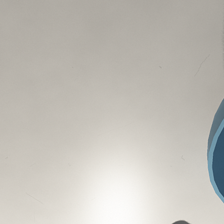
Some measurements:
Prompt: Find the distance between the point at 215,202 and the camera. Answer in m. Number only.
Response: 0.350

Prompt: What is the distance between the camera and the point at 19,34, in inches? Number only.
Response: 9.9

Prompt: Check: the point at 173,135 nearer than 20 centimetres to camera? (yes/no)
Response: no

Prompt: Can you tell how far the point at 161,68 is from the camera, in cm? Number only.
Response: 26.2

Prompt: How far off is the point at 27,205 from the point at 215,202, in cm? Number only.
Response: 20.0

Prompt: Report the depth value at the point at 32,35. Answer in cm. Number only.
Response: 25.2

